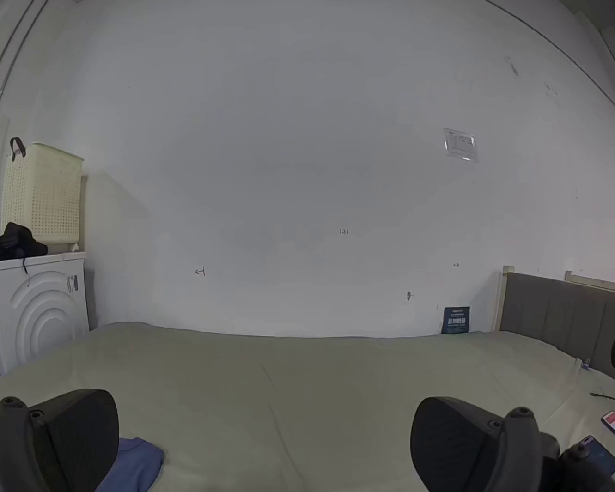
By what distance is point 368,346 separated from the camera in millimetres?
981

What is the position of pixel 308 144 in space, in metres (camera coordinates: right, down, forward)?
(0.014, -0.463, 1.151)

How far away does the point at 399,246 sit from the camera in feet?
3.890

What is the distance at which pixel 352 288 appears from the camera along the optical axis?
45.73 inches

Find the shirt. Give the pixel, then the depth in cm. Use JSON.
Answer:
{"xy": [126, 483], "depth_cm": 21.8}

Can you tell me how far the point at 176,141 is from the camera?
43.21 inches

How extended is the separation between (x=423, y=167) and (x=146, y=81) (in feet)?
4.968

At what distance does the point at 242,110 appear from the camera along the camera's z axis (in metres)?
1.124

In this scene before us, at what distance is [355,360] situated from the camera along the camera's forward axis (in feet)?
2.738

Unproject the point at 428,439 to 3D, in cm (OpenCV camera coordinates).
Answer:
(4.7, 6.7, 7.1)

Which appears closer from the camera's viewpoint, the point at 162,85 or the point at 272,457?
the point at 272,457

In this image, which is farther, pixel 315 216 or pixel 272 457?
pixel 315 216

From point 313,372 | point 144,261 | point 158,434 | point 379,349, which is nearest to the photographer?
point 158,434

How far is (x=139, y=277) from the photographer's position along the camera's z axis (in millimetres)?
1081

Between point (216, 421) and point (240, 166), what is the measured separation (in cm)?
100.7

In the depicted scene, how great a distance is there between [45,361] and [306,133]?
136.9 cm

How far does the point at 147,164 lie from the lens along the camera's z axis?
108.5cm

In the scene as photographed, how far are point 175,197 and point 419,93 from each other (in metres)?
1.362
